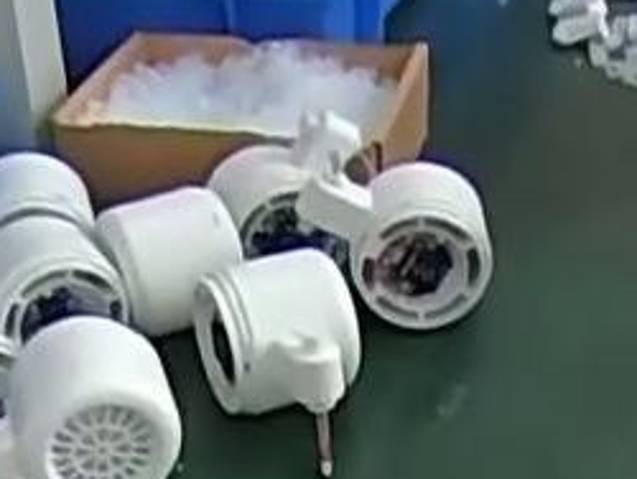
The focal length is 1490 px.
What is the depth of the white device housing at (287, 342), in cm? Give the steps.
Opposite edges: (194, 332), (360, 332)
True size ≈ 6.4 cm
Apparent size = 360 − 194 = 166 px
Distance = focal length × true size ÷ apparent size = 1490 × 6.4 ÷ 166 = 57.4 cm
